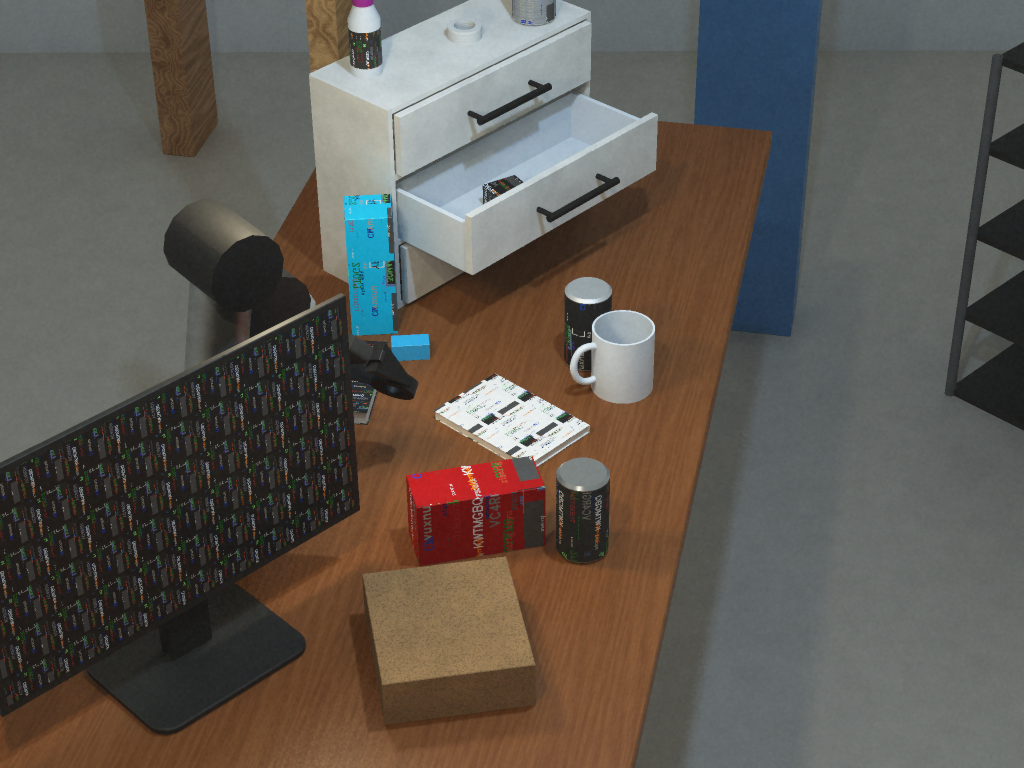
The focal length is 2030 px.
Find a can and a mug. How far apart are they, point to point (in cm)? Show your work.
Can: at (582, 510), depth ≈ 248.0 cm
Mug: at (619, 357), depth ≈ 276.4 cm
Offset across the image ≈ 20.0 cm
Depth offset = 276.4 − 248.0 = 28.4 cm
Straight-line distance = √(offset across the image² + depth offset²) = √(20.0² + 28.4²) = 34.7 cm
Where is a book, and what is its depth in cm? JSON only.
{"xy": [511, 420], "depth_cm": 275.7}
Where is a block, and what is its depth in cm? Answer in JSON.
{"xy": [411, 347], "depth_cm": 288.5}
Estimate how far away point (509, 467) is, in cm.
254.1
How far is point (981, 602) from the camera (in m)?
3.832
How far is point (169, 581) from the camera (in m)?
2.304
